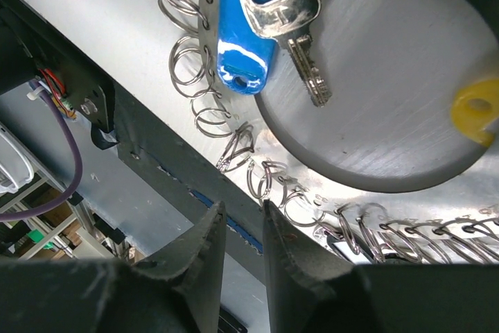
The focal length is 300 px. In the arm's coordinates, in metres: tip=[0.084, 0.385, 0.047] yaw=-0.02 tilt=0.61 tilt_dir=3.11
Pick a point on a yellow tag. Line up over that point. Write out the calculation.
Yellow tag: pixel (479, 105)
Going straight down, the gripper lands at: (270, 172)
Gap right in the image ≈ 0.065 m
Gap up in the image ≈ 0.073 m
Image right, in the arm's axes = (cos(yaw), sin(yaw)) = (cos(-0.02), sin(-0.02)) = (1.000, -0.020)
Image up, in the arm's axes = (-sin(yaw), cos(yaw)) = (0.020, 1.000)
Move = gap right × image right + gap up × image up = 0.065 × (1.000, -0.020) + 0.073 × (0.020, 1.000) = (0.066, 0.072) m
New position = tip + move = (0.084, 0.385) + (0.066, 0.072) = (0.150, 0.457) m
Distance to move = √(0.066² + 0.072²) = 0.098 m
Already lined up (within 0.02 m)? 0.098 ≥ 0.02, so no
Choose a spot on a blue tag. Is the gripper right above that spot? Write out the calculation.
Blue tag: pixel (244, 50)
Going straight down, the gripper lands at: (270, 172)
Gap right in the image ≈ -0.009 m
Gap up in the image ≈ 0.072 m
Image right, in the arm's axes = (cos(yaw), sin(yaw)) = (cos(-0.02), sin(-0.02)) = (1.000, -0.020)
Image up, in the arm's axes = (-sin(yaw), cos(yaw)) = (0.020, 1.000)
Move = gap right × image right + gap up × image up = -0.009 × (1.000, -0.020) + 0.072 × (0.020, 1.000) = (-0.008, 0.072) m
New position = tip + move = (0.084, 0.385) + (-0.008, 0.072) = (0.076, 0.457) m
Distance to move = √((-0.008)² + 0.072²) = 0.072 m
Lined up (within 0.02 m)? 0.072 ≥ 0.02, so no
